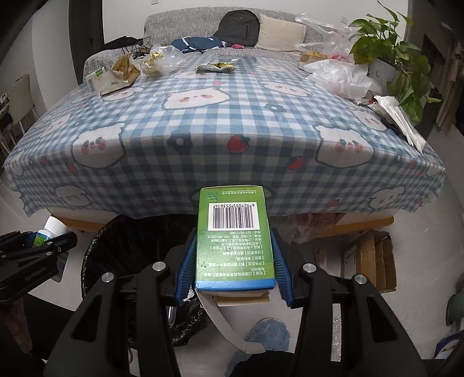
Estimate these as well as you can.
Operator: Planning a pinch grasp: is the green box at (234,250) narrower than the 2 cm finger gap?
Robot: no
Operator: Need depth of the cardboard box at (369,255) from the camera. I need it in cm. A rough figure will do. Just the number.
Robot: 39
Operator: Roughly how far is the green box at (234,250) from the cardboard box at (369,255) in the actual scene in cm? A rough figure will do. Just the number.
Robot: 51
